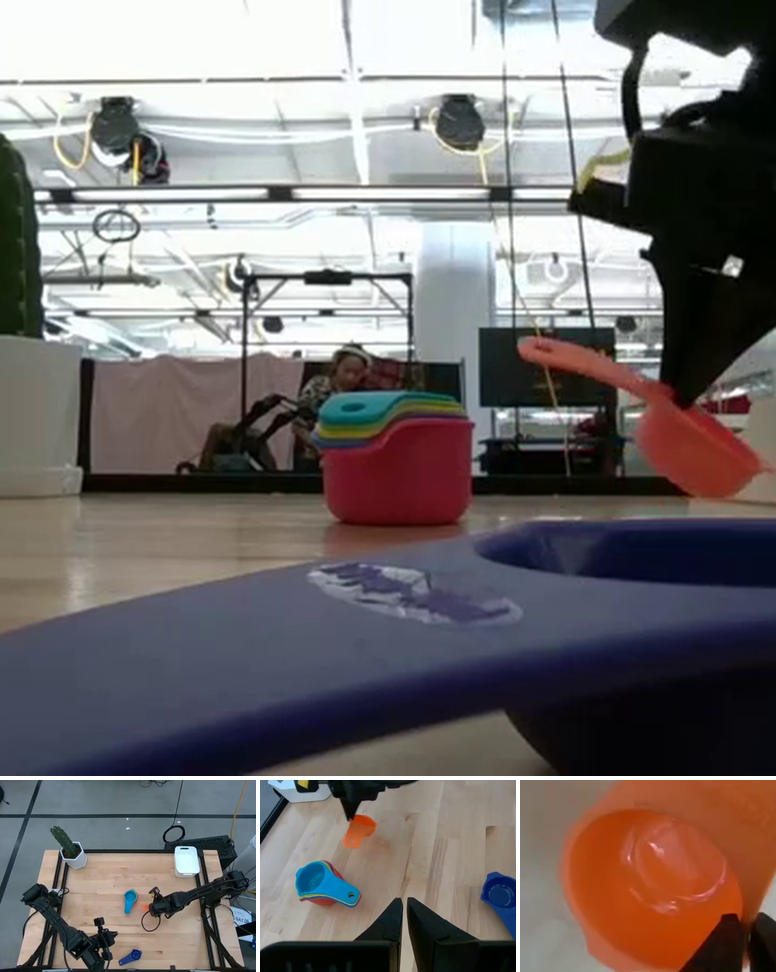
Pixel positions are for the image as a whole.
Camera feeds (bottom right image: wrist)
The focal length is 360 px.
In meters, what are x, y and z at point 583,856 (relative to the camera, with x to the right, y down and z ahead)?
(-0.020, -0.007, 0.120)

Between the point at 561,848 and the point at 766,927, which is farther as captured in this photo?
the point at 561,848

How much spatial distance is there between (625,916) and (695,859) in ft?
0.106

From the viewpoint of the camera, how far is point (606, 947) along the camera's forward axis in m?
0.124

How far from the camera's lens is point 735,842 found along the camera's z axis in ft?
0.304

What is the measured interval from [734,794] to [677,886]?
50 mm

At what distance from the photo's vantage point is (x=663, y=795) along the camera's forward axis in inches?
3.90

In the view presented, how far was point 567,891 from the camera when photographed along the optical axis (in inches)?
4.76

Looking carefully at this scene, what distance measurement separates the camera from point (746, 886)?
0.307 ft

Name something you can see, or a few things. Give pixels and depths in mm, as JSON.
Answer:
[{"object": "orange measuring cup", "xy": [648, 887], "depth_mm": 133}]

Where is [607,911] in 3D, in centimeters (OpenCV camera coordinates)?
(-1.3, 1.2, 12.7)

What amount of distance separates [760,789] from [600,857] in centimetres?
6.0

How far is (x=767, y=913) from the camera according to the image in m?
0.190

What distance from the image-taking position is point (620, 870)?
0.426 feet

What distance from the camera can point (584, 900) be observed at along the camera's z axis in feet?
0.403

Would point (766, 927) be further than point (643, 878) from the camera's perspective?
No

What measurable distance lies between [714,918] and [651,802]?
0.049m

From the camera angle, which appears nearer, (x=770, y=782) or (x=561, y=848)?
(x=770, y=782)
